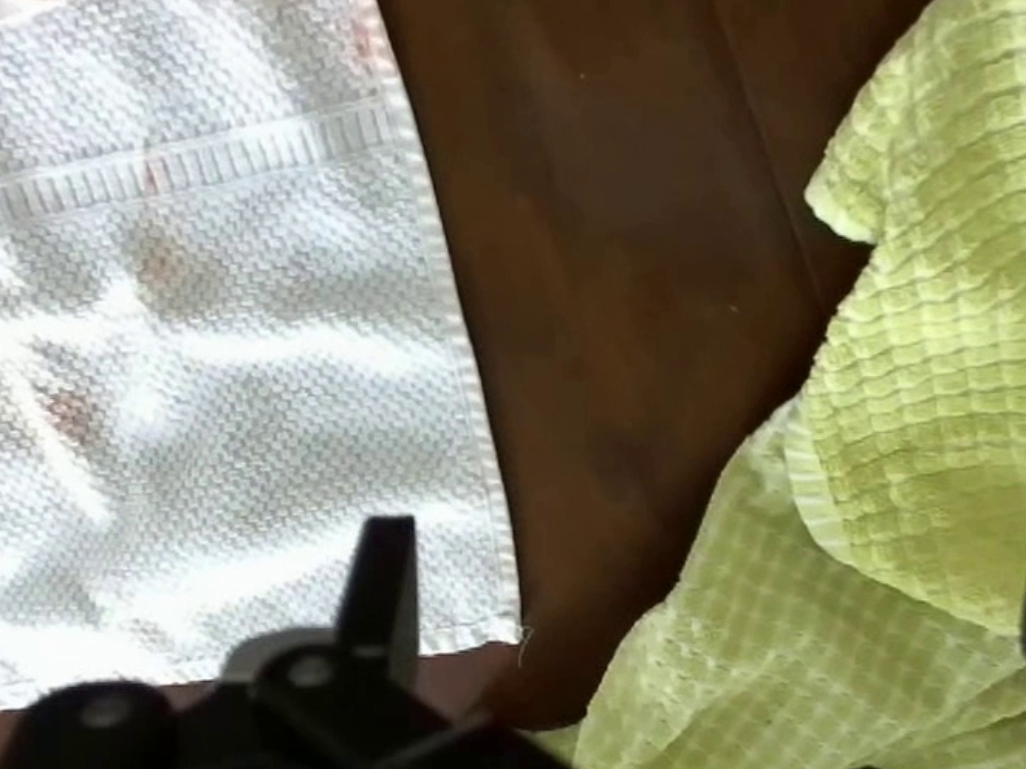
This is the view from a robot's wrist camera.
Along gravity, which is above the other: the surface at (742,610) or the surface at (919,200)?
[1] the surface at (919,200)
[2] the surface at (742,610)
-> 1
